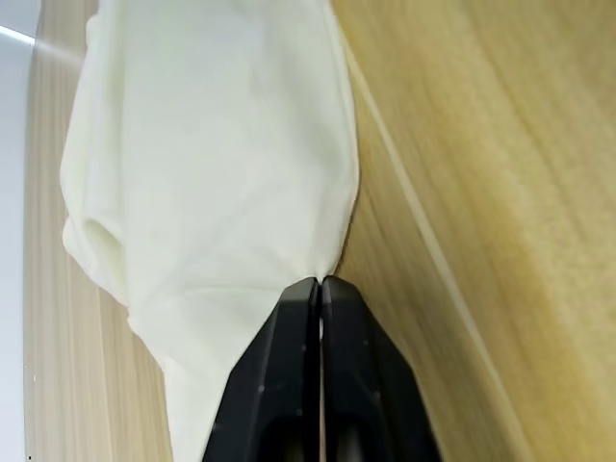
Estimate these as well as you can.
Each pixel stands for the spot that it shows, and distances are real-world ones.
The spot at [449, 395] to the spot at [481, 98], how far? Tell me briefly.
roughly 0.082 m
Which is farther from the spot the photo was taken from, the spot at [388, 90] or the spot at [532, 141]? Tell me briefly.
The farther one is the spot at [388, 90].
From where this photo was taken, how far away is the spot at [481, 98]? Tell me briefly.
It's 0.079 m away.
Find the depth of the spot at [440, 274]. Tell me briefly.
Somewhere near 0.086 m.
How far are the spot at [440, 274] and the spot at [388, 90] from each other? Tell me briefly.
Roughly 0.064 m.
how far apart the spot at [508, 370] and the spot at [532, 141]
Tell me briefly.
About 0.058 m apart.
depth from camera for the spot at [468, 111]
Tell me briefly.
About 0.082 m.
